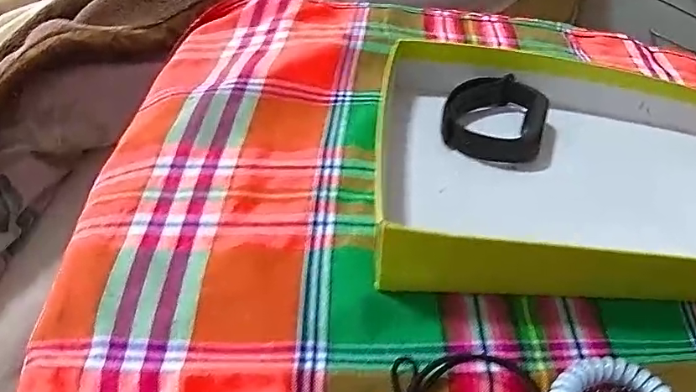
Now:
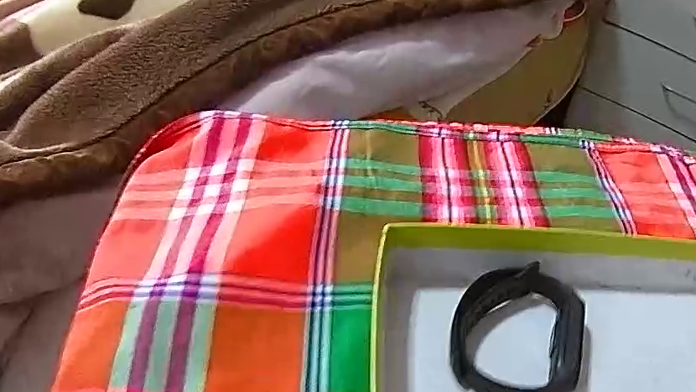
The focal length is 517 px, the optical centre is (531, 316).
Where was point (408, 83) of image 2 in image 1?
[416, 1]
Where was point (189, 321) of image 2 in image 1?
[236, 105]
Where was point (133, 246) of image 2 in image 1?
[190, 73]
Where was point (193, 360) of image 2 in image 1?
[236, 127]
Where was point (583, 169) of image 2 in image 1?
[558, 42]
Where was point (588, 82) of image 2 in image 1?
hidden
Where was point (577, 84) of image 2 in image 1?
hidden
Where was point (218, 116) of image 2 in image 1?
out of view
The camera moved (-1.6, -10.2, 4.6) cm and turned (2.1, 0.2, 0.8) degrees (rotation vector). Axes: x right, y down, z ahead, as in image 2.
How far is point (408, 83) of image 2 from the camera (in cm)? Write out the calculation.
Same point in image 1: (416, 1)
Lens distortion: too large to triangulate
Estimated depth: about 45.9 cm
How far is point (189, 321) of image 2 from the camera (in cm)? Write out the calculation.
Same point in image 1: (236, 105)
Lens distortion: too large to triangulate
Estimated depth: about 17.9 cm
